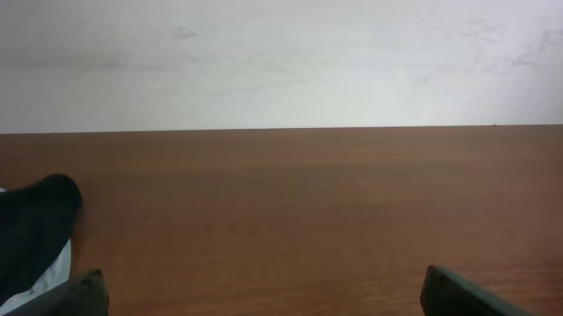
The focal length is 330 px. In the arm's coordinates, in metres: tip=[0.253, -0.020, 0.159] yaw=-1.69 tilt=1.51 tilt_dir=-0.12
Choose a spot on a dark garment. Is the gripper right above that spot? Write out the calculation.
Dark garment: at (7, 240)
Spot straight below the gripper: below the picture
Error right in the picture ≈ -0.234 m
Error up in the picture ≈ 0.158 m
Picture right, in the arm's axes = (cos(yaw), sin(yaw)) = (cos(-1.69), sin(-1.69)) = (-0.119, -0.993)
Picture up, in the arm's axes = (-sin(yaw), cos(yaw)) = (0.993, -0.119)
Move = error right * picture right + error up * picture up = -0.234 * (-0.119, -0.993) + 0.158 * (0.993, -0.119) = (0.185, 0.214) m
New position = tip + move = (0.253, -0.020) + (0.185, 0.214) = (0.438, 0.194) m
Distance to move = sqrt(0.185^2 + 0.214^2) = 0.283 m
Lined up (within 0.02 m)? 0.283 >= 0.02, so no
